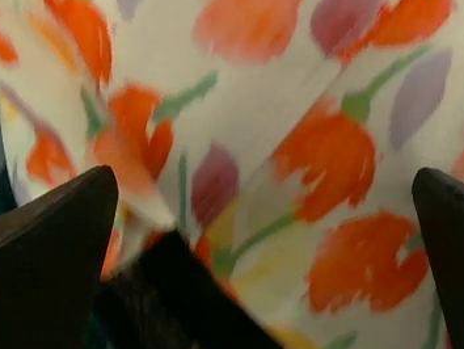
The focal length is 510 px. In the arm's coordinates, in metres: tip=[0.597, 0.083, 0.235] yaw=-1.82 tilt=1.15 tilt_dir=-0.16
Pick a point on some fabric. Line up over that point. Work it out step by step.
Fabric: at (269, 5)
Where the gripper would land: (269, 181)
Error right in the picture ≈ 0.002 m
Error up in the picture ≈ 0.047 m
Picture right, in the arm's axes = (cos(yaw), sin(yaw)) = (cos(-1.82), sin(-1.82)) = (-0.247, -0.969)
Picture up, in the arm's axes = (-sin(yaw), cos(yaw)) = (0.969, -0.247)
Move = error right × picture right + error up × picture up = 0.002 × (-0.247, -0.969) + 0.047 × (0.969, -0.247) = (0.045, -0.014) m
New position = tip + move = (0.597, 0.083) + (0.045, -0.014) = (0.642, 0.069) m
Distance to move = √(0.045² + (-0.014)²) = 0.047 m
Lined up to begin with (within 0.02 m)? 0.047 ≥ 0.02, so no
